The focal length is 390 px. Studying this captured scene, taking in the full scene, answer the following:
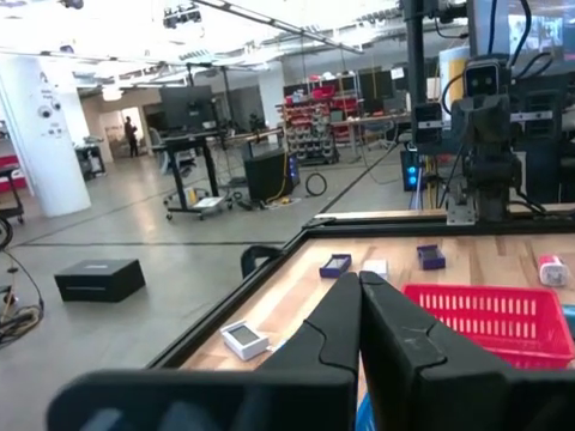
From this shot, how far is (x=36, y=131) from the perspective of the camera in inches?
199.60

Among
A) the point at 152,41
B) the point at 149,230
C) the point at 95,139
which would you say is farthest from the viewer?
the point at 95,139

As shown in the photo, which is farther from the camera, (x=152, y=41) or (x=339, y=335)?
(x=152, y=41)

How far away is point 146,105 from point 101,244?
2411 mm

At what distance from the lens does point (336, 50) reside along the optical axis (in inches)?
197.69

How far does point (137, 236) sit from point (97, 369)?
233.9 cm

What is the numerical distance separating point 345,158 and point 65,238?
3.605 metres

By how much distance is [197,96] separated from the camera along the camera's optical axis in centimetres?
385.1

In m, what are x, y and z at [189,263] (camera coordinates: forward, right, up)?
(3.161, -0.766, -0.386)

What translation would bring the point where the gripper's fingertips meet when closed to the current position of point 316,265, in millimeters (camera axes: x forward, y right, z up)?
(560, 32, -66)

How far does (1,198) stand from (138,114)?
2154 millimetres

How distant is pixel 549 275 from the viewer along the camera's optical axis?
467 mm

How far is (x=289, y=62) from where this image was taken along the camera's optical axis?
16.854 ft

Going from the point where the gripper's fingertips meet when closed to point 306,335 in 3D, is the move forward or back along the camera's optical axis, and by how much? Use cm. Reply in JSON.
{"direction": "back", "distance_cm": 4.0}

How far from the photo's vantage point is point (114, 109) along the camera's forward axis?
225.24 inches

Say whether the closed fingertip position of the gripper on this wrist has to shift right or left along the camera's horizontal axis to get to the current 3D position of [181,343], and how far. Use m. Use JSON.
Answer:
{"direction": "left", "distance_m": 0.146}

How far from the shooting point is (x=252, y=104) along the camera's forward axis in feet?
17.615

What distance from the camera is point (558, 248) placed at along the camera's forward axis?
0.563 meters

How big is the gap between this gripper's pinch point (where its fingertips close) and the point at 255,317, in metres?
0.445

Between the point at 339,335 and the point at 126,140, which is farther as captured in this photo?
the point at 126,140

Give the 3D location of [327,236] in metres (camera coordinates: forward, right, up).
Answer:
(0.795, 0.084, -0.043)

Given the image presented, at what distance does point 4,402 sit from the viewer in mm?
1858

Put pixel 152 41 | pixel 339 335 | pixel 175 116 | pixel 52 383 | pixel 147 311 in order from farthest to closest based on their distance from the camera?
1. pixel 152 41
2. pixel 175 116
3. pixel 147 311
4. pixel 52 383
5. pixel 339 335

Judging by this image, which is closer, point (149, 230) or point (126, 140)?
point (149, 230)

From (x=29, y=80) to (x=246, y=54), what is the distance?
103.90 inches

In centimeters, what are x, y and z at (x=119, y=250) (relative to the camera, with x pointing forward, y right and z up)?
(379.8, -157.3, -33.3)

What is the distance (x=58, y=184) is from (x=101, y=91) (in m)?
1.426
